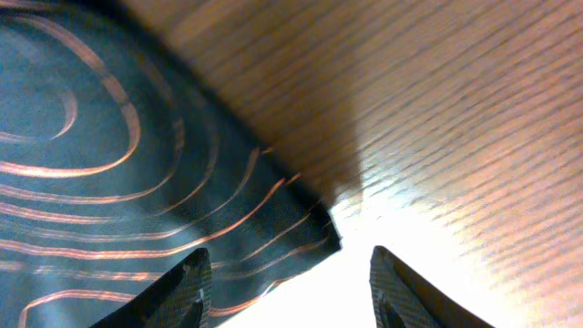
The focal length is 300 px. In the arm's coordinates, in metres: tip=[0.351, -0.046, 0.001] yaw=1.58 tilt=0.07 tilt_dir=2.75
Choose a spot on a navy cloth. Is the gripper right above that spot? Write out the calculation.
Navy cloth: at (142, 181)
Going straight down, the gripper lands at: (287, 243)
Offset right in the picture ≈ -0.049 m
Offset up in the picture ≈ 0.025 m
Picture right, in the arm's axes = (cos(yaw), sin(yaw)) = (cos(1.58), sin(1.58)) = (-0.009, 1.000)
Picture up, in the arm's axes = (-sin(yaw), cos(yaw)) = (-1.000, -0.009)
Move = offset right × picture right + offset up × picture up = -0.049 × (-0.009, 1.000) + 0.025 × (-1.000, -0.009) = (-0.025, -0.049) m
New position = tip + move = (0.351, -0.046) + (-0.025, -0.049) = (0.326, -0.095) m
Length of the move = √((-0.025)² + (-0.049)²) = 0.055 m
Lined up (within 0.02 m)? 0.055 ≥ 0.02, so no
